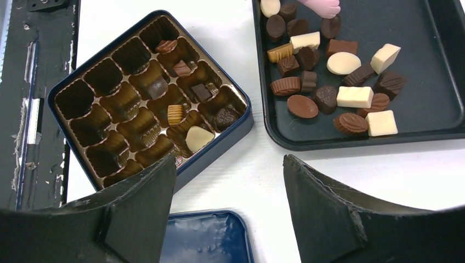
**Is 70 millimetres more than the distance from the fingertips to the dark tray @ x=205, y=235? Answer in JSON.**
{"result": false}

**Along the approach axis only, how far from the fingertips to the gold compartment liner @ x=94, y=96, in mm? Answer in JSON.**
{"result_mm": 136}

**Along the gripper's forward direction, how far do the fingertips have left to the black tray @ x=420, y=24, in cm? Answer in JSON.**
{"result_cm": 21.7}

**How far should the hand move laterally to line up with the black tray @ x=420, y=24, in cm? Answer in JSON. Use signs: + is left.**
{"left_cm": -24.5}

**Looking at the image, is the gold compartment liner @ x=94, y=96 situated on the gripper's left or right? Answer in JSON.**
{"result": "left"}

